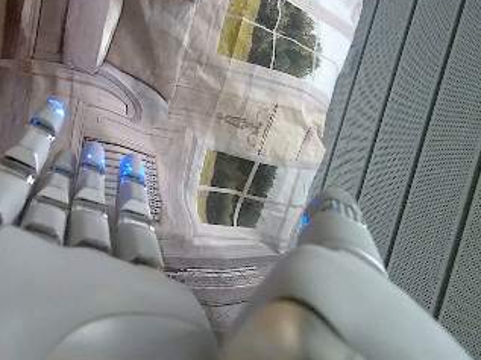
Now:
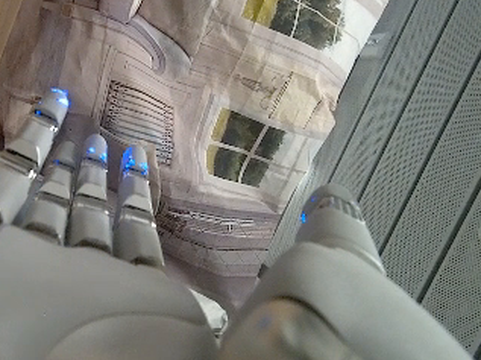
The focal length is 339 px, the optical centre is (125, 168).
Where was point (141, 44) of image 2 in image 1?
[113, 93]
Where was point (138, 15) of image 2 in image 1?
[107, 63]
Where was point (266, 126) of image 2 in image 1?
[256, 164]
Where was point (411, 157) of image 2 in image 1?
[397, 169]
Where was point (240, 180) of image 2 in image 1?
[235, 223]
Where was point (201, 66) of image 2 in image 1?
[179, 108]
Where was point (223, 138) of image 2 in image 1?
[213, 182]
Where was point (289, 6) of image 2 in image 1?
[264, 38]
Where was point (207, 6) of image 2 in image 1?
[179, 46]
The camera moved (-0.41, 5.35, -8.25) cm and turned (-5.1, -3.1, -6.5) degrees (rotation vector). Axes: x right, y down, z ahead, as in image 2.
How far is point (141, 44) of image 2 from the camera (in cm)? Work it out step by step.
Same point in image 1: (113, 93)
Lens distortion: small, but non-square pixels can throw off triangulation
Estimated depth ≈ 74.8 cm
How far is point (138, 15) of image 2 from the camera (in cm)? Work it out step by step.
Same point in image 1: (107, 63)
Lens distortion: small, but non-square pixels can throw off triangulation
Estimated depth ≈ 75.1 cm
